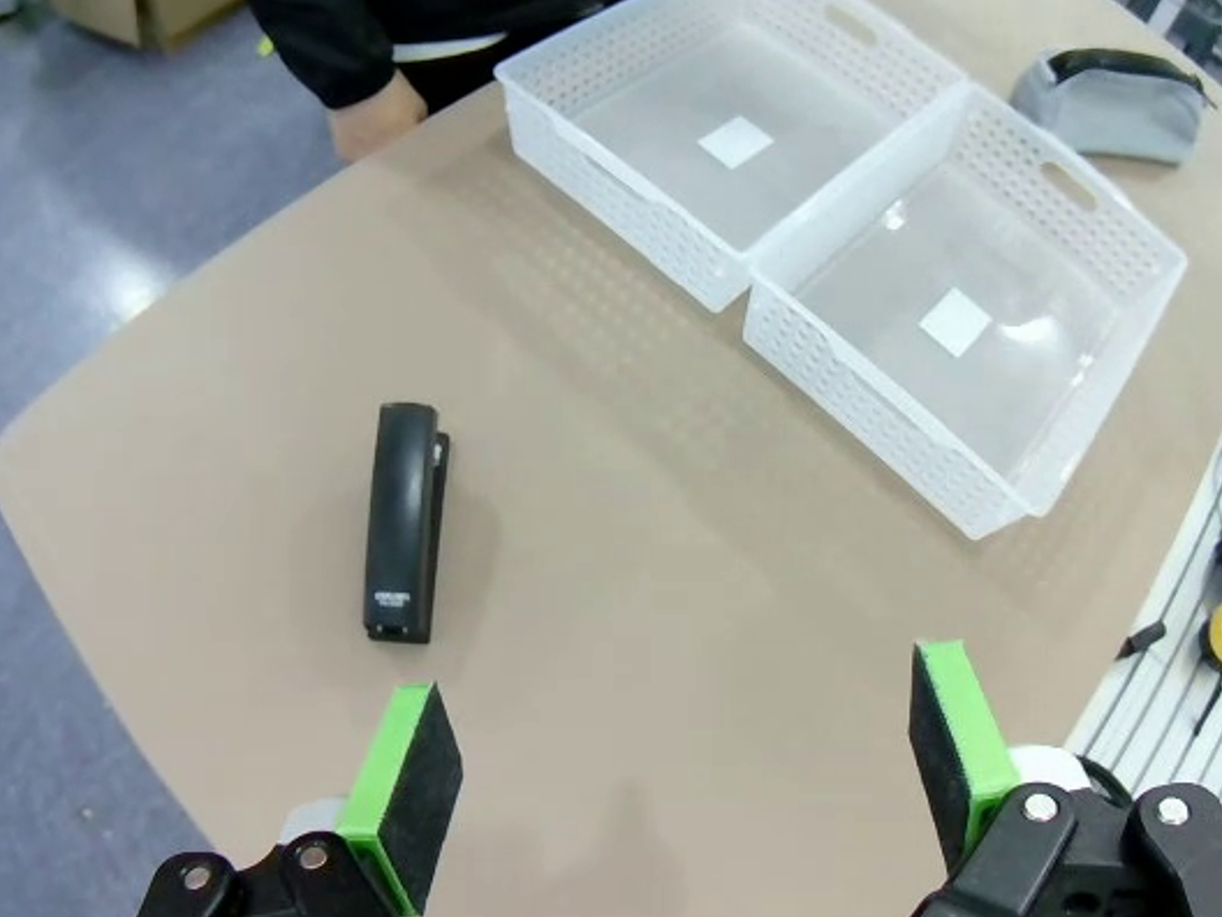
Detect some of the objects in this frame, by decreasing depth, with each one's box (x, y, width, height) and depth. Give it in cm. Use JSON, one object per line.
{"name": "gray pencil case", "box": [1011, 49, 197, 115], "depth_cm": 61.2}
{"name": "white plastic basket", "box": [745, 86, 440, 454], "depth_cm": 55.5}
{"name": "black stapler", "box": [363, 403, 88, 241], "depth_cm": 40.5}

